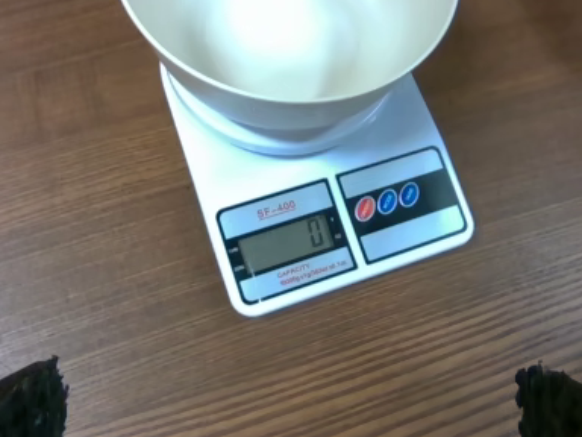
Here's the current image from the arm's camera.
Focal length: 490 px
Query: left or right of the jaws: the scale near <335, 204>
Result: Right.
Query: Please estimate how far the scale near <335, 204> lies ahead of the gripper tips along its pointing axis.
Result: Approx. 0.190 m.
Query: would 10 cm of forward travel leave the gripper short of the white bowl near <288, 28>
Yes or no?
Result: Yes.
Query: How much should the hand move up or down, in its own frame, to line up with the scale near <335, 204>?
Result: 0.046 m down.
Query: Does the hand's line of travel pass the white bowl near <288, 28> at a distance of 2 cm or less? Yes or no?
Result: No.
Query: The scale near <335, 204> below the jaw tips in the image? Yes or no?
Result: No.
